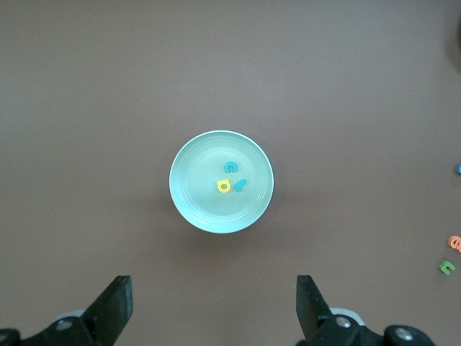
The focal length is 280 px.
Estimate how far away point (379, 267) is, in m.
0.578
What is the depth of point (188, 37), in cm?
51.8
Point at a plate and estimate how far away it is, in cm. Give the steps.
Position in the image: (221, 176)
Edge pixels: (169, 182), (273, 182)
Apparent size = 273 - 169 = 104 px
Real size ≈ 19.7 cm
Distance from the camera = focal length × real size / apparent size = 280 × 19.7 / 104 = 53.0 cm
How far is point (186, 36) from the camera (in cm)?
51.8
